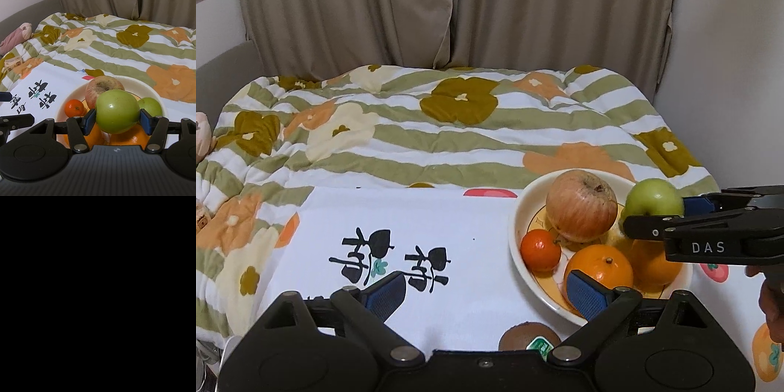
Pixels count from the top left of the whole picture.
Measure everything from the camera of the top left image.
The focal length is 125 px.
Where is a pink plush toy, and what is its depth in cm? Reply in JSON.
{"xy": [14, 37], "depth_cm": 79.3}
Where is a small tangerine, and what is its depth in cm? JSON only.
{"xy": [73, 108], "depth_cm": 21.5}
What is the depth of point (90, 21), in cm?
125.0
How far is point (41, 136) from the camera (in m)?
0.060
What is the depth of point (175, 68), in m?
0.570
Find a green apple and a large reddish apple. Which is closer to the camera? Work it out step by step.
Green apple: pixel (117, 113), depth ≈ 11.9 cm
Large reddish apple: pixel (98, 86), depth ≈ 20.4 cm
Comparison: 11.9 < 20.4
Closer to the camera: green apple
